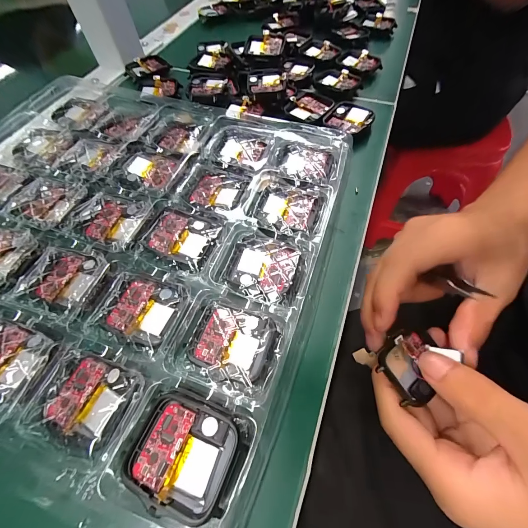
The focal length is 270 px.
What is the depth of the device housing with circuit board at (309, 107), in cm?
25.7
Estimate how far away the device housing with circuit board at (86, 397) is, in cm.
13.7
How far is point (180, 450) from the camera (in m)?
0.112
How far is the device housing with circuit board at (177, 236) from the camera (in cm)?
18.1
